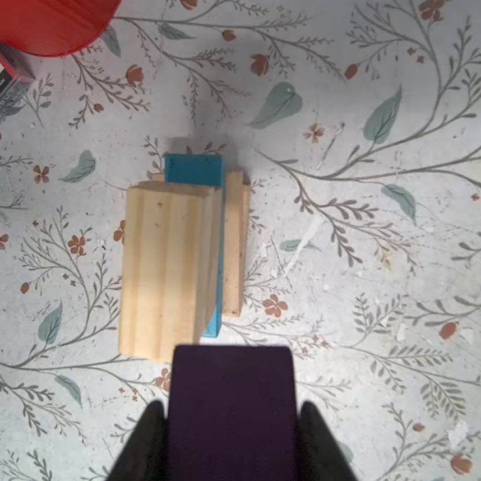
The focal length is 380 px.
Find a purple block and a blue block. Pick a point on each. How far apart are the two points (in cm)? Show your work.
Purple block: at (232, 469), depth ~ 7.7 cm
Blue block: at (198, 170), depth ~ 19.0 cm
Difference across the image ~ 7.0 cm
Depth difference = 19.0 - 7.7 = 11.3 cm
Distance = sqrt(difference across the image**2 + depth difference**2) = sqrt(7.0**2 + 11.3**2) = 13.3 cm
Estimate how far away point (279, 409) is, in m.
0.083
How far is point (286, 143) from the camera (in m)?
0.225
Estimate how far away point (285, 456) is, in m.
0.078
